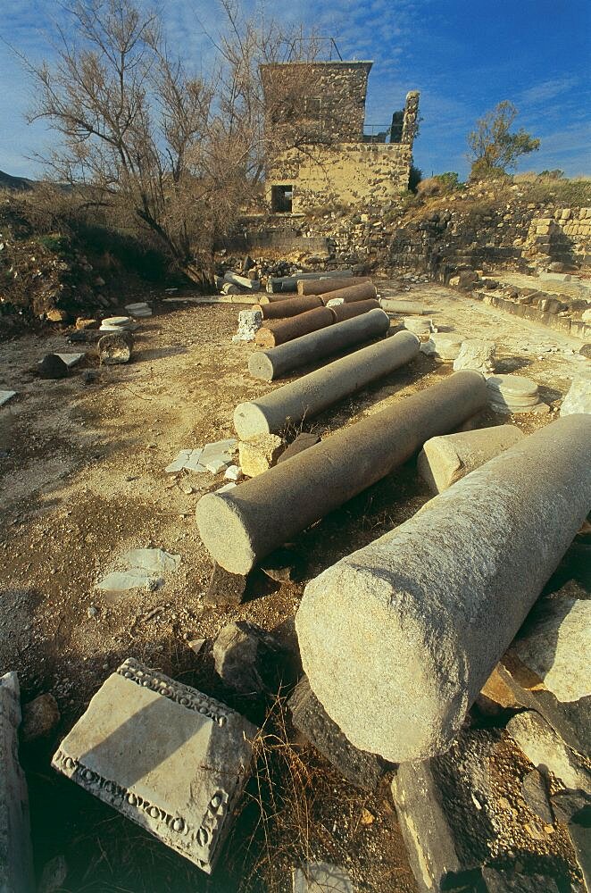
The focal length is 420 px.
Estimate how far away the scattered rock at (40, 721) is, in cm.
255.9
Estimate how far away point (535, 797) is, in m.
2.01
